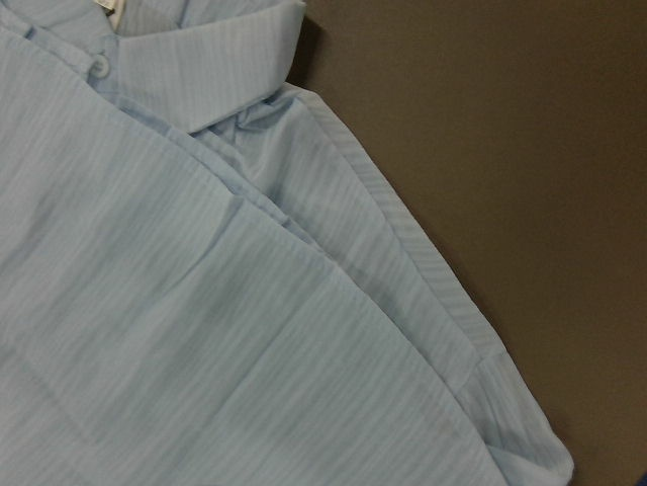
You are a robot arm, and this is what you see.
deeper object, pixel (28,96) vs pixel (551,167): Pixel (28,96).
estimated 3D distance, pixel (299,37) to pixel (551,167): 13.2 centimeters.
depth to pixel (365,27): 22.0 centimeters.
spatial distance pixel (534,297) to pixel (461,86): 9.8 centimeters.
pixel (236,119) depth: 23.1 centimeters.
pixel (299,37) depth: 22.8 centimeters.
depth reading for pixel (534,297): 20.0 centimeters.
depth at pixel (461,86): 20.9 centimeters.
